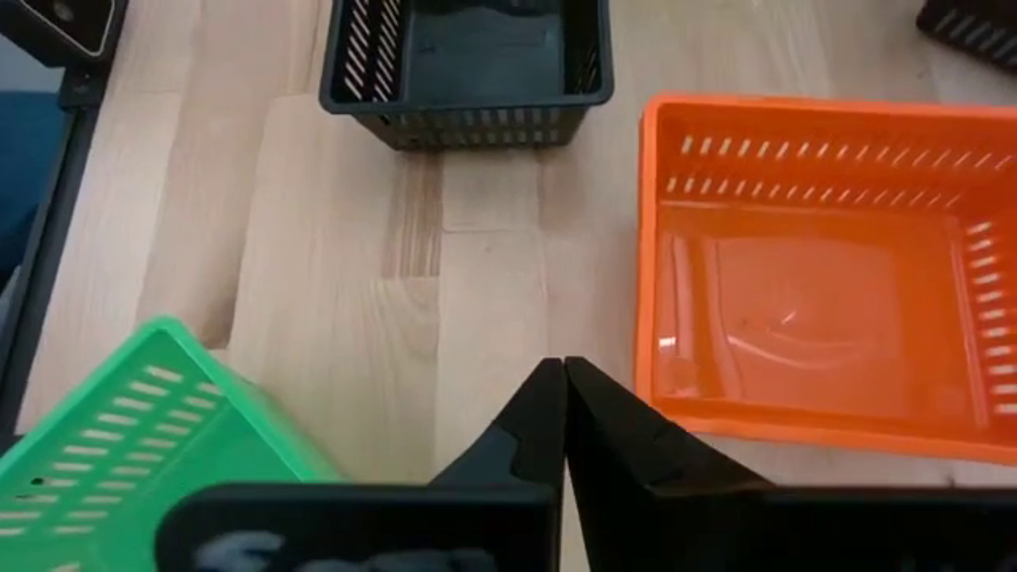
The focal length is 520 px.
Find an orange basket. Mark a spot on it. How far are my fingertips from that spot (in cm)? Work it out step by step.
Where the fingertips would meet: at (559, 378), depth ≈ 10.9 cm
Orange basket: at (827, 302), depth ≈ 21.0 cm
Forward = object depth - fingertip depth = 21.0 - 10.9 = 10.1 cm
Right of the fingertips ≈ 11.9 cm
Down from the fingertips ≈ -1.3 cm
Total distance = sqrt(forward^2 + right^2 + down^2) = sqrt(10.1^2 + 11.9^2 + (-1.3)^2) = 15.7 cm
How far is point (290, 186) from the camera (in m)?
0.25
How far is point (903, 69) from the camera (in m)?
0.24
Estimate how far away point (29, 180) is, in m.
0.26
